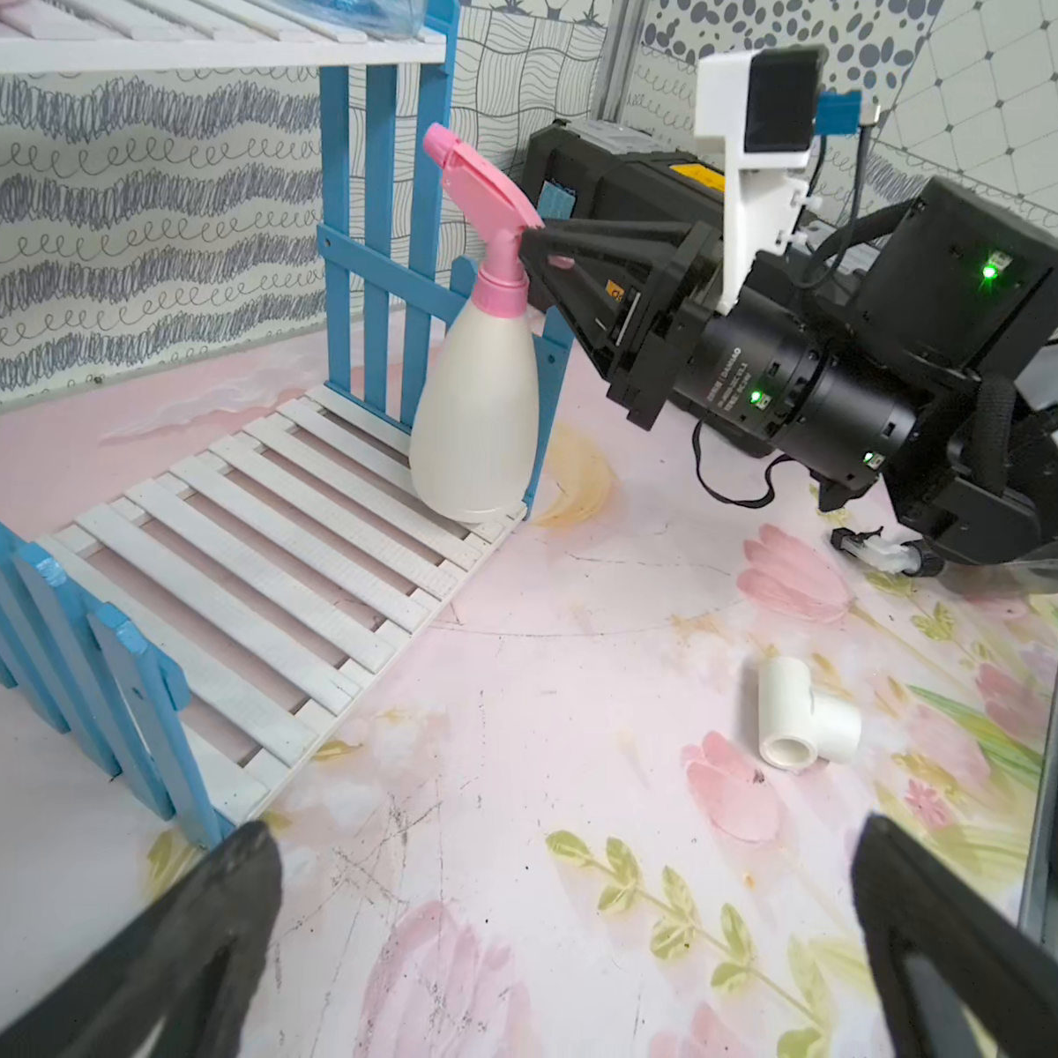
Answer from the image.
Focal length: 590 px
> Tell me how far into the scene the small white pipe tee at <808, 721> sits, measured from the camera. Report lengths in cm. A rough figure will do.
37 cm.
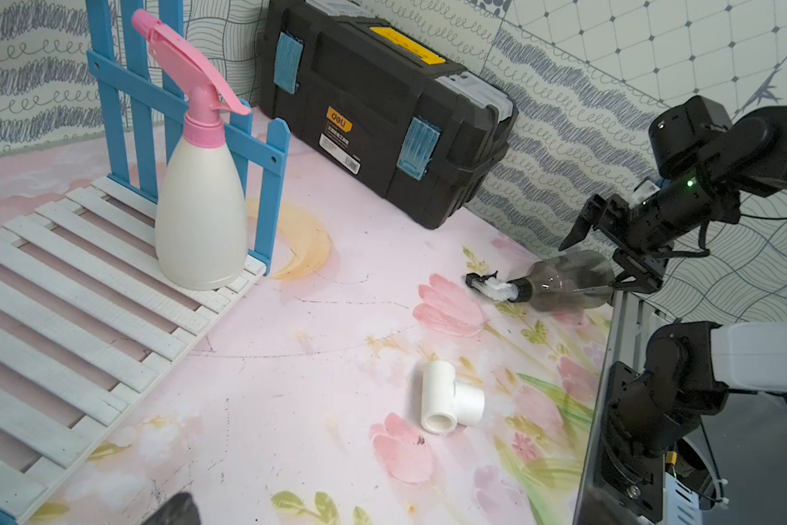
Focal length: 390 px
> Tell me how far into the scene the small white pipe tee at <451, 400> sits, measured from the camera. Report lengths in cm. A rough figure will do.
38 cm.
